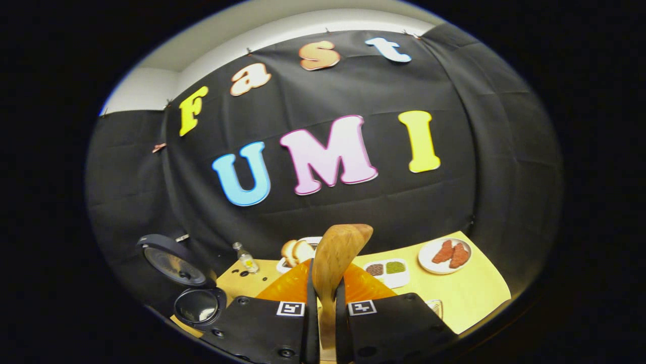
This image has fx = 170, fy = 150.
(1) Depth estimate for the spoon handle @ x=336, y=250, please. A rough figure will do.
Solution: Estimated at 8 cm.
(2) Need to know the nearer one: the spot at x=207, y=165 or the holder @ x=283, y=268.
Solution: The holder @ x=283, y=268 is the nearer one.
(3) The small bottle @ x=246, y=260 is less than 30 cm from camera, true?
Solution: no
(4) Is the distance from the camera to the divided dish @ x=386, y=270 greater than the distance to the spot at x=261, y=156?
Solution: no
(5) what is distance of the spot at x=219, y=165 to the camera
A rough figure will do.
Solution: The camera is 67 cm from the spot at x=219, y=165.
